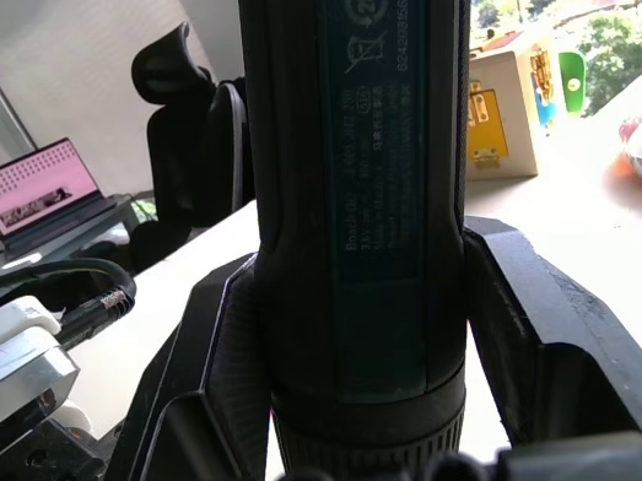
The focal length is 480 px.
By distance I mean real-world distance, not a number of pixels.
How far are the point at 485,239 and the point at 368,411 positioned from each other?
0.03 m

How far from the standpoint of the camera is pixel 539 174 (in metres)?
0.49

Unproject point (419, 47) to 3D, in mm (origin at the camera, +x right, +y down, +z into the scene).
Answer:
(13, -25, 63)

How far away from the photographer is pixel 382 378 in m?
0.08

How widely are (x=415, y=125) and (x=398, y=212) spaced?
1.2 cm

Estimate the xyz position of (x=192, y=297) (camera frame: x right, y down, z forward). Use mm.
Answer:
(-21, 9, 78)

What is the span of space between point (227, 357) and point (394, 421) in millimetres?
31

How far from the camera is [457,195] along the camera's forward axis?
0.07m

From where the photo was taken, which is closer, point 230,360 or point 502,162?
point 230,360

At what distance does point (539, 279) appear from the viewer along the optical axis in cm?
6.7

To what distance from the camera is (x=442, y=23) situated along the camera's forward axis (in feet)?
0.21

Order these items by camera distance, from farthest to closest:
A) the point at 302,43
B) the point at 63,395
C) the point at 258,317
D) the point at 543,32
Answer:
1. the point at 543,32
2. the point at 63,395
3. the point at 258,317
4. the point at 302,43

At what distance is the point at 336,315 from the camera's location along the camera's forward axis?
2.94 inches

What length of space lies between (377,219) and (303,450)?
4.6cm

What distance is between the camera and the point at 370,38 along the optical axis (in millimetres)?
62

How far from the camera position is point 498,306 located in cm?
6.7

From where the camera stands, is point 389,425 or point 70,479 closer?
point 389,425

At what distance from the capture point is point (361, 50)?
6.2 cm

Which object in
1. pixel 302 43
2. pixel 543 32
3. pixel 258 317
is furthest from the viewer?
pixel 543 32

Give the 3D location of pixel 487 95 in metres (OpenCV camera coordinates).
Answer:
(0.160, -0.139, 0.463)

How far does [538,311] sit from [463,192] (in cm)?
2.2

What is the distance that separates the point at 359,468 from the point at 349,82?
63 mm

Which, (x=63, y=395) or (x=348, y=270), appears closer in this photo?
(x=348, y=270)
